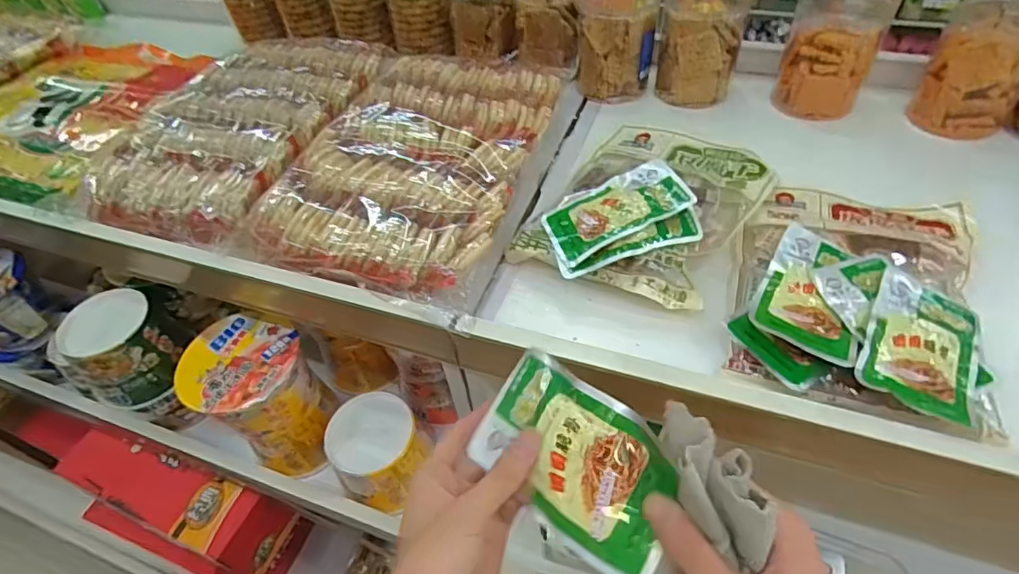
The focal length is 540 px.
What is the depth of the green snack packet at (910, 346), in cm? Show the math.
Endpoints: (940, 293), (909, 408)
Real size ≈ 10.1 cm
Apparent size = sqrt((940 - 909)^2 + (408 - 293)^2) = 119 px
Depth = focal length * real size / apparent size = 540 * 10.1 / 119 = 45.8 cm
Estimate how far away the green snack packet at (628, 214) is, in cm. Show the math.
Endpoints: (551, 244), (681, 177)
Real size ≈ 15.4 cm
Apparent size = sqrt((681 - 551)^2 + (244 - 177)^2) = 146 px
Depth = focal length * real size / apparent size = 540 * 15.4 / 146 = 57.0 cm
